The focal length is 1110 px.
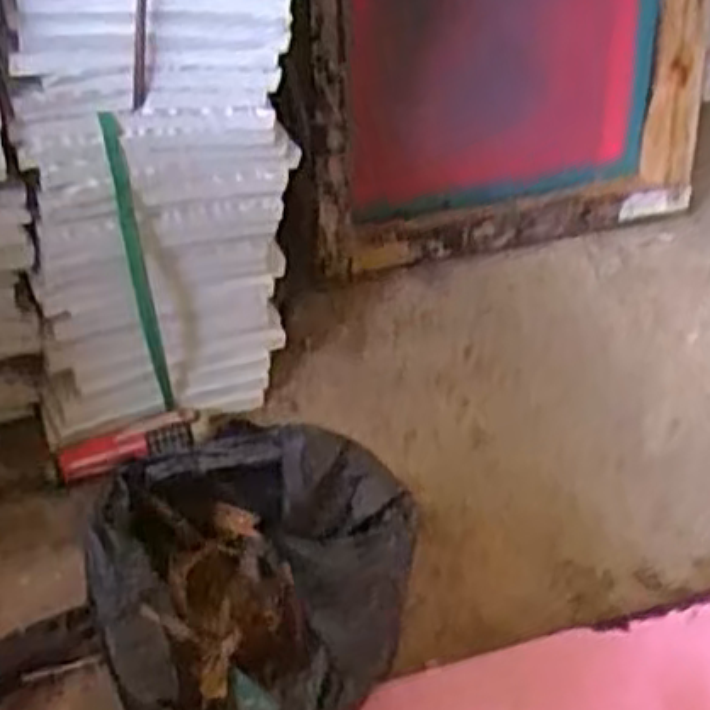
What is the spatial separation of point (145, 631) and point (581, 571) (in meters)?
0.302

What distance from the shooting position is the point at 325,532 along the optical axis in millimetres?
571

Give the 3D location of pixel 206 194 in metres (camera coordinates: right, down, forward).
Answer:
(-0.090, -0.097, 0.685)

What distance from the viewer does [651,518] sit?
2.494 feet

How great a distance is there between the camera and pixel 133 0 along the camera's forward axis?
587 millimetres

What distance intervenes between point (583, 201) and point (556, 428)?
22.0cm

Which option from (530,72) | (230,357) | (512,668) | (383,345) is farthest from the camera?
(530,72)

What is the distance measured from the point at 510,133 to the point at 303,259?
1.148ft

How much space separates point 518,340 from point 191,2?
1.306 feet

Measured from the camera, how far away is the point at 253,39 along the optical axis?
631mm

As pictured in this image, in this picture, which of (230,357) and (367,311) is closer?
(230,357)

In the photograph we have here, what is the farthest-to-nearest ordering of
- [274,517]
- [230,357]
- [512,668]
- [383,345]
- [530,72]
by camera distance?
[530,72], [383,345], [230,357], [512,668], [274,517]

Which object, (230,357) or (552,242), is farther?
(552,242)

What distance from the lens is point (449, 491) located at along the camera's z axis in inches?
30.83

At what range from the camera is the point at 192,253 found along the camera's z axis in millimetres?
717

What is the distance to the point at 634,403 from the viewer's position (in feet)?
2.763

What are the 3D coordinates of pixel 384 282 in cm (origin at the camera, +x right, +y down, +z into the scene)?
(2.4, -5.8, 90.3)

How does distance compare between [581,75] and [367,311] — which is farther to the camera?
[581,75]

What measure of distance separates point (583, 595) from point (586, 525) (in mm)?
58

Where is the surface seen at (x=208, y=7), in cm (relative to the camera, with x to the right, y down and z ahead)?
(-7.8, -18.5, 60.6)

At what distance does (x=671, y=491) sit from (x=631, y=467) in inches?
1.35

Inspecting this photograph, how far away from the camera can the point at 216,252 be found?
72.2cm

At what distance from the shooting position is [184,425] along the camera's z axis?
743 millimetres
